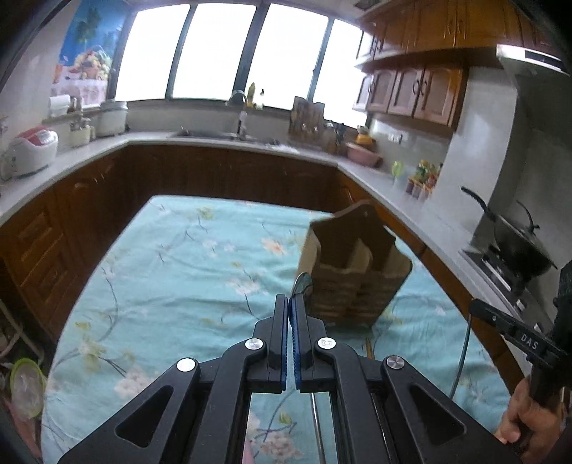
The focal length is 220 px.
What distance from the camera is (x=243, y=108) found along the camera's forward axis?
6.179 ft

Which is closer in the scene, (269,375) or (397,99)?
(269,375)

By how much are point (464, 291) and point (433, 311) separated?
203 millimetres

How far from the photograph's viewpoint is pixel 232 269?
0.431m

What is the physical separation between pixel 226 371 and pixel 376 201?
1101mm

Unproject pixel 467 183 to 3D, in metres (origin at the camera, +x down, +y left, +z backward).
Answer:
(-0.318, -0.956, -0.878)

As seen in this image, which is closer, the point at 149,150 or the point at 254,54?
the point at 149,150

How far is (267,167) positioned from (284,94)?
1.238 meters

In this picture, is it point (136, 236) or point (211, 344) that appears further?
point (136, 236)

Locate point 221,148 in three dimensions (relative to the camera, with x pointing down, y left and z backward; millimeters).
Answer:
(-623, 436, -1326)

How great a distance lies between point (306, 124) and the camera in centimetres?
194.2

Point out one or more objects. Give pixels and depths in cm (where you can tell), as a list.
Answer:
- teal flowered tablecloth [186, 271]: 39.2 cm
- black wok [518, 246]
- metal spoon [302, 282]
- wooden utensil holder [354, 275]: 28.0 cm

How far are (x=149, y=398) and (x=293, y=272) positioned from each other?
420mm

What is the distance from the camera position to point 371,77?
1740 mm

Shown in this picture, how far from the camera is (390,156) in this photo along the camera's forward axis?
1783 mm

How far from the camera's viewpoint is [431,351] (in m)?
0.325

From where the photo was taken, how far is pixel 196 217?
557 millimetres

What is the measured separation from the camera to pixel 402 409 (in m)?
0.046
